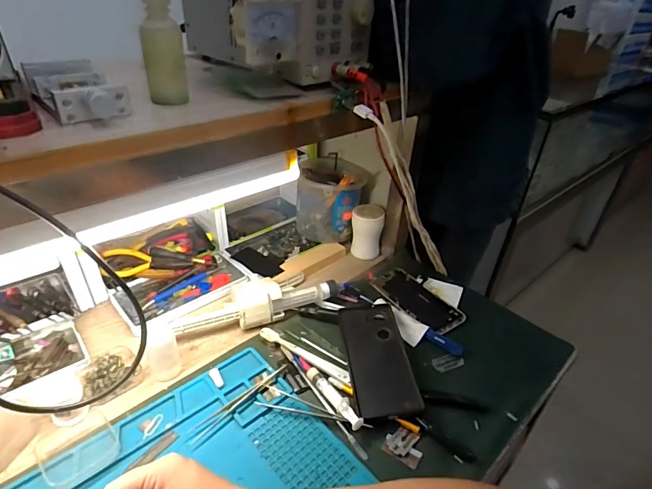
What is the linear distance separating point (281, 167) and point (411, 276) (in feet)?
1.086

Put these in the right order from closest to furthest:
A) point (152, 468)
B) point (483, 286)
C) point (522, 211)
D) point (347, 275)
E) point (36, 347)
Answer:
point (152, 468) → point (36, 347) → point (347, 275) → point (522, 211) → point (483, 286)

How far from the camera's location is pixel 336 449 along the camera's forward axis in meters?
0.413

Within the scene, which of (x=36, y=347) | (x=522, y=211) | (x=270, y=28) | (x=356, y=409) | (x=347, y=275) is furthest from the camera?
(x=522, y=211)

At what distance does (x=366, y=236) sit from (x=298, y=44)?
342 mm

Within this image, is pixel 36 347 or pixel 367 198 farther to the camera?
pixel 367 198

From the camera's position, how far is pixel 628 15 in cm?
186.9

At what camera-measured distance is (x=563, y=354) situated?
51.9cm

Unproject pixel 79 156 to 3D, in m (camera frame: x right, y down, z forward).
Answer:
(-0.179, -0.064, 0.295)

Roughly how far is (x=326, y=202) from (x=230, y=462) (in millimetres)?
401

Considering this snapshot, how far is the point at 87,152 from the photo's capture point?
0.297m

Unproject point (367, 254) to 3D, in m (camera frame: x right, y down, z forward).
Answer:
(0.073, 0.017, 0.706)

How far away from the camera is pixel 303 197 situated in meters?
0.691

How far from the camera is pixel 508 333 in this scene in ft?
1.822

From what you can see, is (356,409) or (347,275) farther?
(347,275)

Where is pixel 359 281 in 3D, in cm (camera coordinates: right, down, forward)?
(5.4, 5.8, 64.6)

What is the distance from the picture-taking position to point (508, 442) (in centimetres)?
42.3

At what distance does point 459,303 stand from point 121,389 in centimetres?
47.1

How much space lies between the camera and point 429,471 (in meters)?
0.395

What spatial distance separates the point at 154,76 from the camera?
1.234 ft

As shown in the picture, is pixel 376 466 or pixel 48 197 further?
pixel 376 466

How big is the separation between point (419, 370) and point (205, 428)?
26.1 centimetres

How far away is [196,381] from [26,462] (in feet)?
0.550
